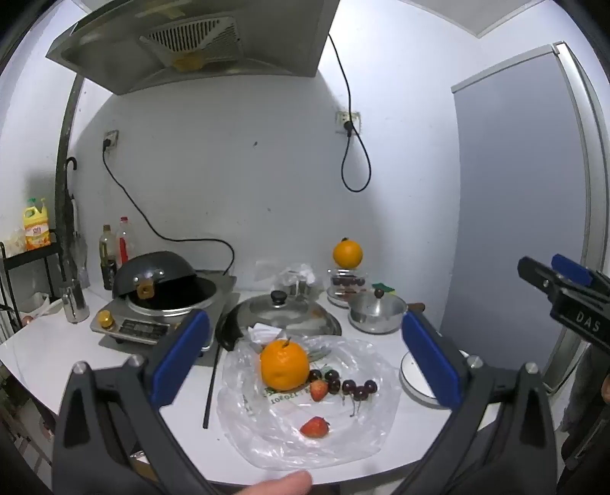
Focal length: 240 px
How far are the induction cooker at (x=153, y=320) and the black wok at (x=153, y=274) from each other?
0.157 m.
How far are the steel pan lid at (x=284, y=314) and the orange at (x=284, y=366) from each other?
0.201 m.
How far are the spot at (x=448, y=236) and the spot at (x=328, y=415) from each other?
0.908 m.
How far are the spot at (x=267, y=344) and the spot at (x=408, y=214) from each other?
0.731 m.
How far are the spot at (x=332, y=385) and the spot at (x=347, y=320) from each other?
0.299 m.
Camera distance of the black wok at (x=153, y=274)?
0.532 m.
